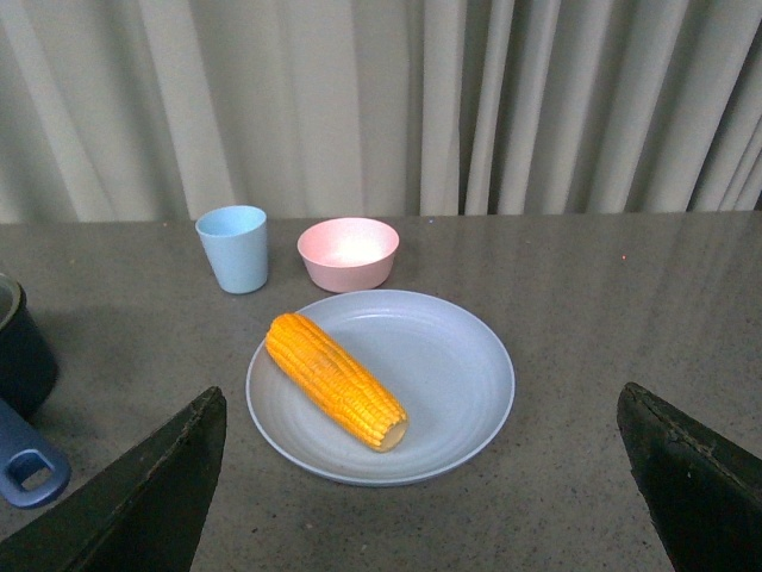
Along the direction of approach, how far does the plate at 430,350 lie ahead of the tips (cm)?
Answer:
Roughly 29.2 centimeters ahead of the tips.
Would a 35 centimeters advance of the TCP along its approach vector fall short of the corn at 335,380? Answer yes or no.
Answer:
No.
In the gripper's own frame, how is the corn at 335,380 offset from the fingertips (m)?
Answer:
It's 0.045 meters left, 0.177 meters down and 0.211 meters forward.
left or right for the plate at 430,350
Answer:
Right, judging by the image.
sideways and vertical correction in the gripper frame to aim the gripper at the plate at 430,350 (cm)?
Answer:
Move 3.8 centimeters right and 20.9 centimeters down.
